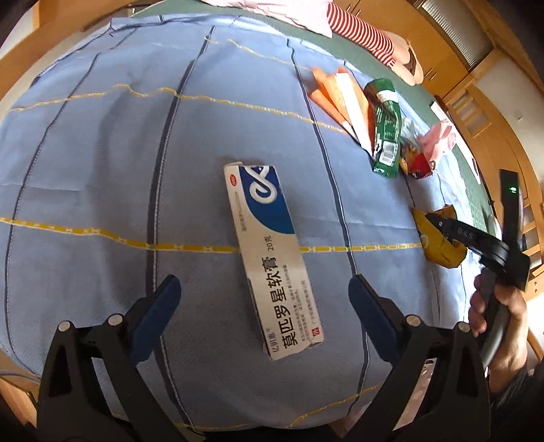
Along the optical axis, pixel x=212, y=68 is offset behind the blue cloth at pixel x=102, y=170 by 0.084 meters.
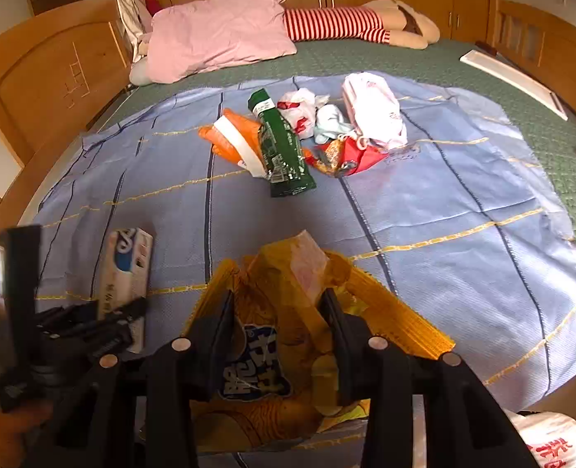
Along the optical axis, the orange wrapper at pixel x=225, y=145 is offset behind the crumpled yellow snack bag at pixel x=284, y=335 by 0.228 meters.
